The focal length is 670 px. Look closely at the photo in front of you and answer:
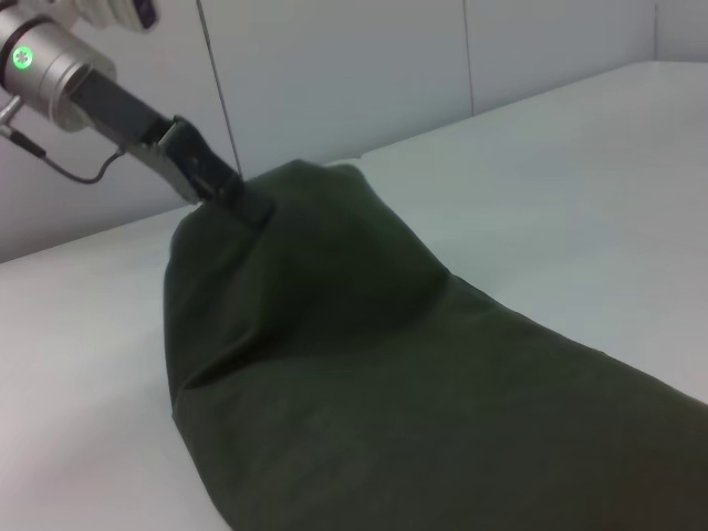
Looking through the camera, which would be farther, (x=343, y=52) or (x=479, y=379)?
(x=343, y=52)

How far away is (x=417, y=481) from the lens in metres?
0.33

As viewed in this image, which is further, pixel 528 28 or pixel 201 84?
pixel 528 28

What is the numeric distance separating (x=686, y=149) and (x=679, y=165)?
0.05 metres

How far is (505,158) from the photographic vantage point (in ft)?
2.63

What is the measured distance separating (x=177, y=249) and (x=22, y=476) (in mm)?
186

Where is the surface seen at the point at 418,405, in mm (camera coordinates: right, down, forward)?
(33, 79, 385)

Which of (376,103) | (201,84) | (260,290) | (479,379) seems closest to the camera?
(479,379)

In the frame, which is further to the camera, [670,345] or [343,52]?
[343,52]

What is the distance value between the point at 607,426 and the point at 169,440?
248 mm

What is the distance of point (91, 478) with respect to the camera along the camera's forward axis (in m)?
0.38

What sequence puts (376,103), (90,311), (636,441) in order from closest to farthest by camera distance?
(636,441) → (90,311) → (376,103)

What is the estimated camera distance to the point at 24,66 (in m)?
0.42

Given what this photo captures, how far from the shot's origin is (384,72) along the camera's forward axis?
935 millimetres

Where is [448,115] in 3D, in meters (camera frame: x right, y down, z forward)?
(0.133, -0.229, 1.011)

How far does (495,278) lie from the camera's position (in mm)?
521

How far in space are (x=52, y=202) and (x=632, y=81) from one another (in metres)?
0.84

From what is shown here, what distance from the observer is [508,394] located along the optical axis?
381 mm

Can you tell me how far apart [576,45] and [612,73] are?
0.268 feet

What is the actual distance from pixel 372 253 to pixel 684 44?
0.87 metres

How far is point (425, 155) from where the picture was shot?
0.88 m

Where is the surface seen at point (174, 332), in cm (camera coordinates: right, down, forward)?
(-13.4, 4.7, 48.4)

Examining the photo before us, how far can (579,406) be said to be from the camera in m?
0.36
